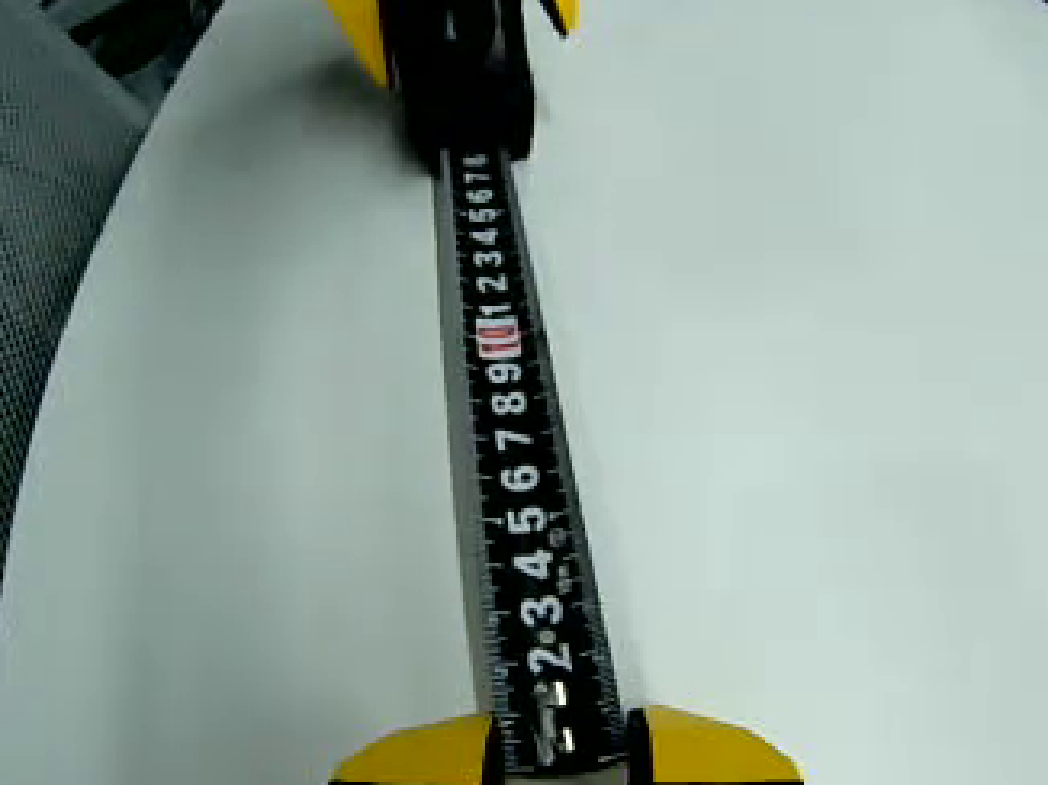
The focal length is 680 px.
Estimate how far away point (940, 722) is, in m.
0.115
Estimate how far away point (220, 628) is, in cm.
13.6
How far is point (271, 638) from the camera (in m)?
0.135
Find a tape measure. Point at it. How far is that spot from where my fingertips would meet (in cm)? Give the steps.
Where the fingertips would meet: pixel (588, 686), depth: about 12.5 cm
Tape measure: pixel (554, 702), depth: about 11.7 cm
Forward = object depth - fingertip depth = 11.7 - 12.5 = -0.8 cm
Right of the fingertips: about -0.7 cm
Down from the fingertips: about -0.1 cm
Total distance = sqrt(forward^2 + right^2 + down^2) = sqrt((-0.8)^2 + (-0.7)^2 + (-0.1)^2) = 1.1 cm
